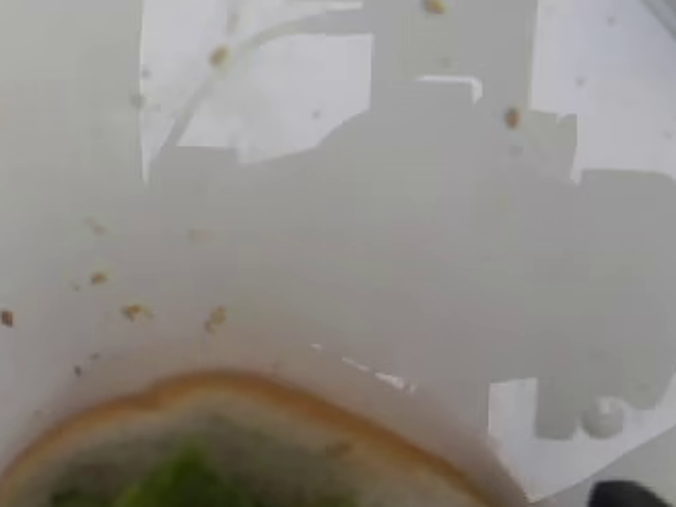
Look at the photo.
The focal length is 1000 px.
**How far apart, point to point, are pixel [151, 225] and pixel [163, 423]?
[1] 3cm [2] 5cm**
1

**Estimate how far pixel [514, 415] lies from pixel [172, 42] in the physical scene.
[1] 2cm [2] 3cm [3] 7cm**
3

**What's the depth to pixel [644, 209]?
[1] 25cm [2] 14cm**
2

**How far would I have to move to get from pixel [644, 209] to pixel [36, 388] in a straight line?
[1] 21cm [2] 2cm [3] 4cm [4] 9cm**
4

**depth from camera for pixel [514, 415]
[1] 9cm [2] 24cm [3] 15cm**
3

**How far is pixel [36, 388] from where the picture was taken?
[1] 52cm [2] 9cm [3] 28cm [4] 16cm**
4

